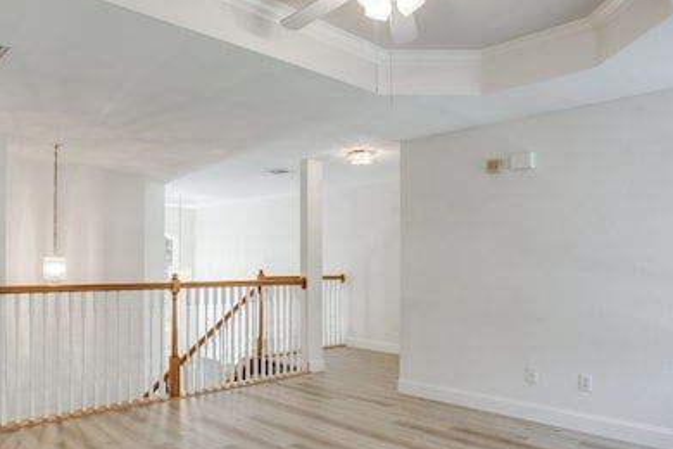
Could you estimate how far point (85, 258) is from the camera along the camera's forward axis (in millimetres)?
6131

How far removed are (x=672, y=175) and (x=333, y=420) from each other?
9.67 feet

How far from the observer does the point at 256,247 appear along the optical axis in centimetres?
921

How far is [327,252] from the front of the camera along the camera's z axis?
814 cm

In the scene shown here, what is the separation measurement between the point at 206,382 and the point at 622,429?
3637 mm

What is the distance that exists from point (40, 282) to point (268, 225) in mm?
4112

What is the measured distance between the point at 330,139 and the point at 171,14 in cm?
255

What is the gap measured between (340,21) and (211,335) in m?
3.63

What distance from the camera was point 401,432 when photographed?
3689 mm

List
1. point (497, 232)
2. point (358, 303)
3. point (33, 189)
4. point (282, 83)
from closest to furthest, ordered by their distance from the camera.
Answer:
point (282, 83), point (497, 232), point (33, 189), point (358, 303)

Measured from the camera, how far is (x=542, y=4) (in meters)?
3.02

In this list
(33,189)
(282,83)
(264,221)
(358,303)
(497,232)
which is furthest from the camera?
(264,221)

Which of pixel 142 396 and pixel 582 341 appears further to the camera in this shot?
pixel 142 396

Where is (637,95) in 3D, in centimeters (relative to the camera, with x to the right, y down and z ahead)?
(209, -89, 376)

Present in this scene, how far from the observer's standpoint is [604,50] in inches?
124

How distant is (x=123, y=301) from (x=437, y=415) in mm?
3875

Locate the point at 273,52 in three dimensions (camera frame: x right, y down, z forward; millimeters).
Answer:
(-373, -983, 2953)

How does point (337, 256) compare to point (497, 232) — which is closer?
point (497, 232)

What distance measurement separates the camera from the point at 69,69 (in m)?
3.04

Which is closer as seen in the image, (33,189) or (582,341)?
(582,341)

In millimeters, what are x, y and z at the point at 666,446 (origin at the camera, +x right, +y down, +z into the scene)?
(2166, 1471, 3468)

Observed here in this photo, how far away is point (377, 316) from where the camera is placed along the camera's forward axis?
736 centimetres

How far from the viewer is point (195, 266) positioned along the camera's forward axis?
10306 millimetres
